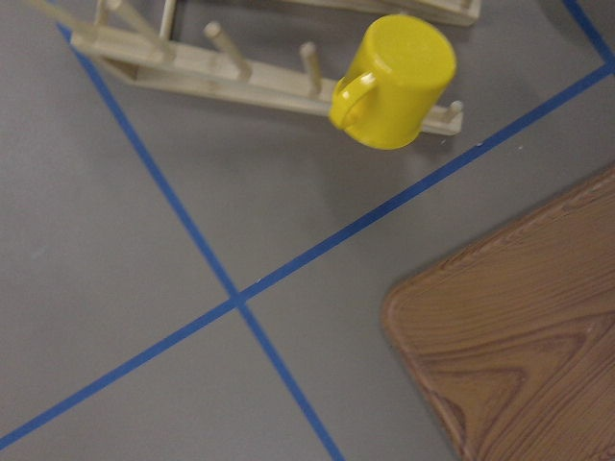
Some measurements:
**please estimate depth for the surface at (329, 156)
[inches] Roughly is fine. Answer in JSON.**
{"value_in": 16}

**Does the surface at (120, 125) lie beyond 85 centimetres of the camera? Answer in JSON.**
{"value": false}

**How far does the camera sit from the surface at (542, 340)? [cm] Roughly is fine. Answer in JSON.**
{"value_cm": 38}

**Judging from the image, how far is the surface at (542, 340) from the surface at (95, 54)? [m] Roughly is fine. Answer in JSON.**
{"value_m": 0.43}

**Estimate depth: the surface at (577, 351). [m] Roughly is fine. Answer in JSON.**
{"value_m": 0.38}

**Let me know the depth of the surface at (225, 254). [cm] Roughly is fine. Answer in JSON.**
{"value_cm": 42}

